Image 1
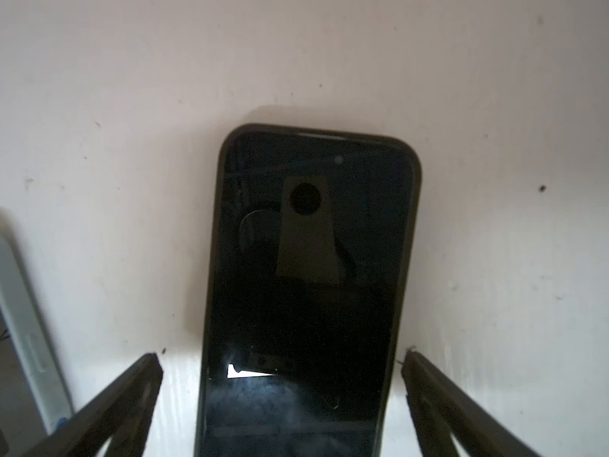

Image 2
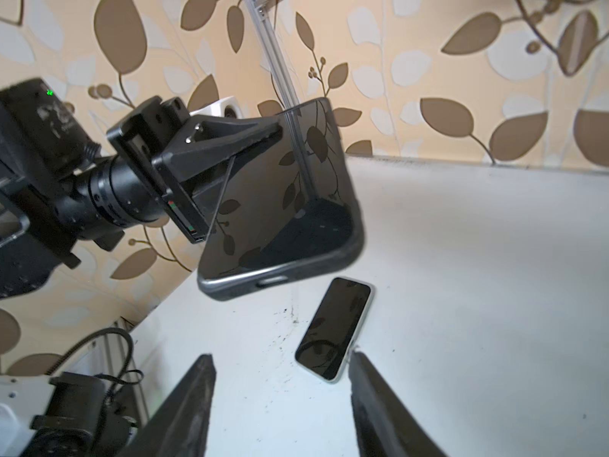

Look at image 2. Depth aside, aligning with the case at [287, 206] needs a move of 0.4 cm to the right and 4.1 cm up.
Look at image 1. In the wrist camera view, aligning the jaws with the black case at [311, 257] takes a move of 1.3 cm to the right and 3.0 cm up.
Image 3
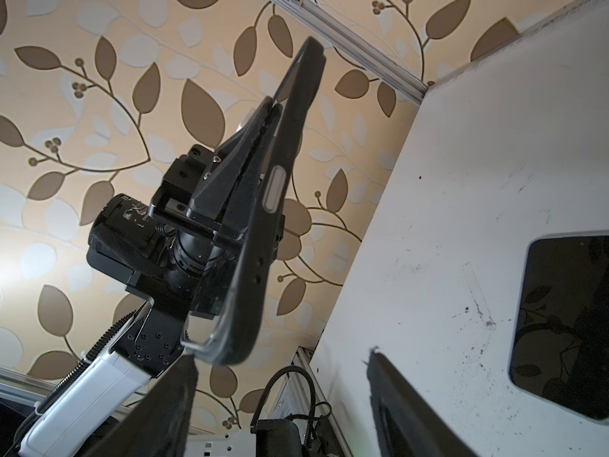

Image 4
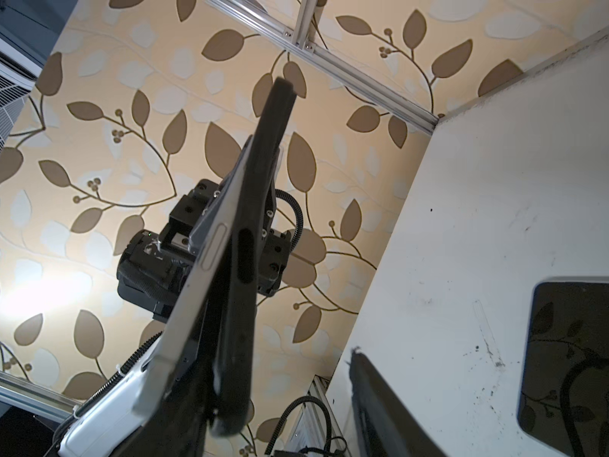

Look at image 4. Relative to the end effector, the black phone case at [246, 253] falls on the left.
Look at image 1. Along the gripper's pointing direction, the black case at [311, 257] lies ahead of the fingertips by 2.4 cm.
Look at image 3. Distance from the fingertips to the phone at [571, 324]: 30.0 cm.
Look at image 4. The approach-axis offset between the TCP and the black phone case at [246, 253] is 1.1 cm.
